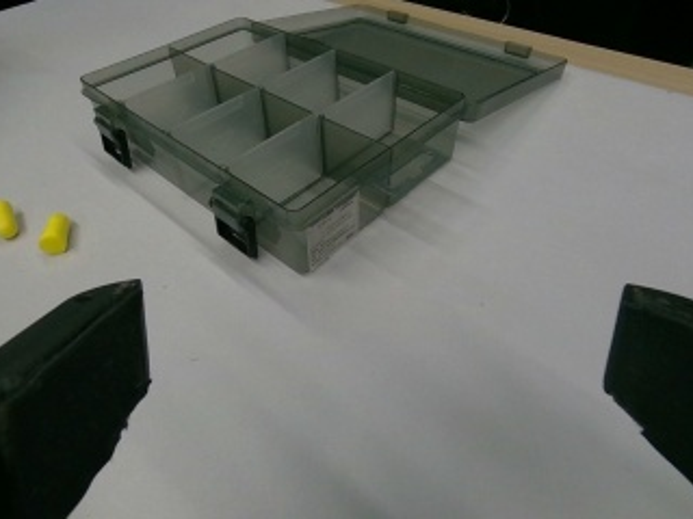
Camera distance of the point at column 477, row 59?
(A) 50.5 cm
(B) 25.4 cm
(C) 35.8 cm
(D) 18.0 cm
Answer: (C)
What distance separates the point at column 276, row 360 from the camera?
(A) 5.6 cm
(B) 19.2 cm
(C) 10.4 cm
Answer: (B)
Of the point at column 691, row 107 and the point at column 167, row 150, which one is farther from the camera?
(A) the point at column 691, row 107
(B) the point at column 167, row 150
Answer: (A)
In terms of distance from the camera, does the point at column 115, row 325 exceed the point at column 514, row 148?
(A) No
(B) Yes
Answer: (A)
